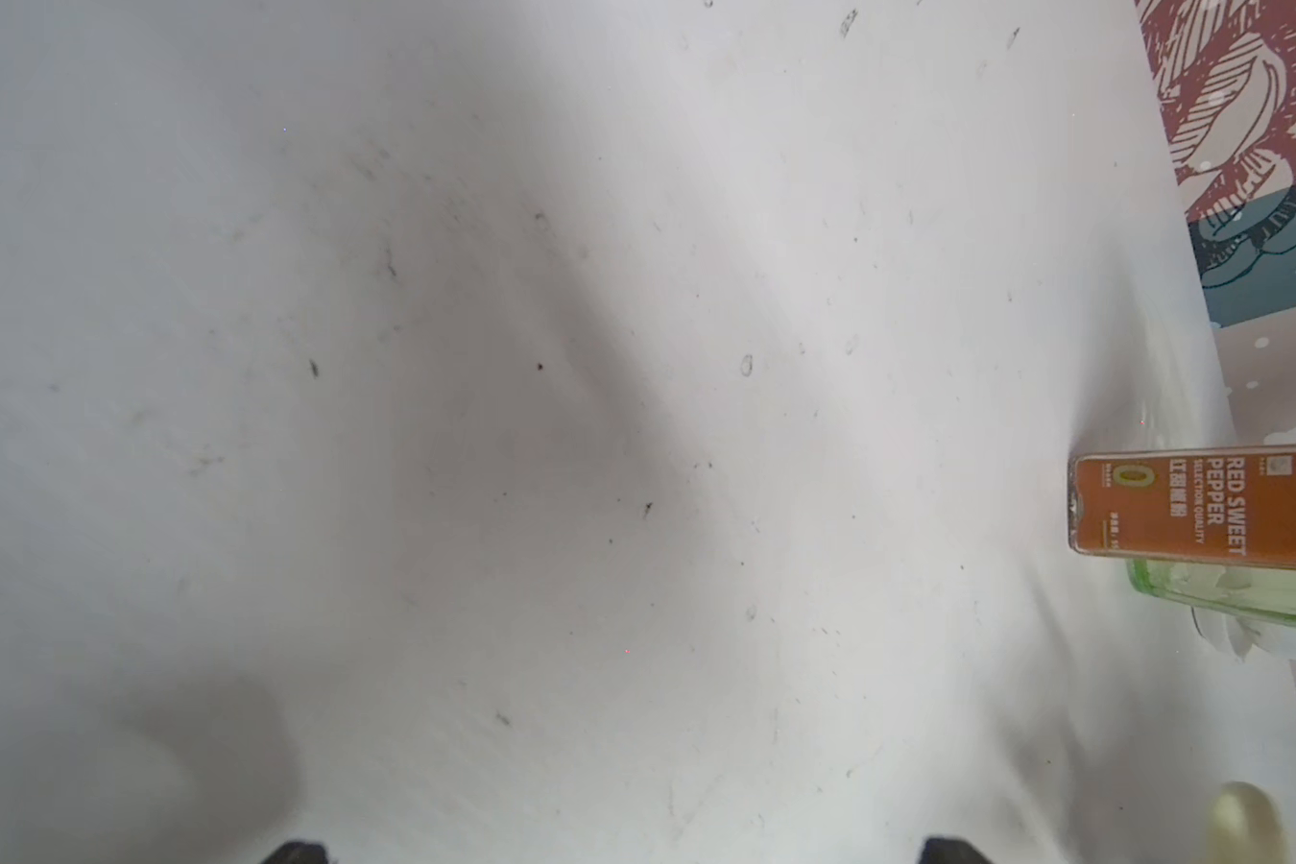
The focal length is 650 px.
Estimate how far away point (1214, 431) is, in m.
0.45
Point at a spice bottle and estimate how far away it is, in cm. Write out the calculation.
Position in the image: (1293, 506)
Opposite edges: (1260, 446), (1260, 566)
Apparent size = 566 - 446 = 120 px
Real size ≈ 4.2 cm
Depth = focal length · real size / apparent size = 650 · 4.2 / 120 = 22.8 cm
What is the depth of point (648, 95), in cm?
15.0
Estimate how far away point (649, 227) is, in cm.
15.0
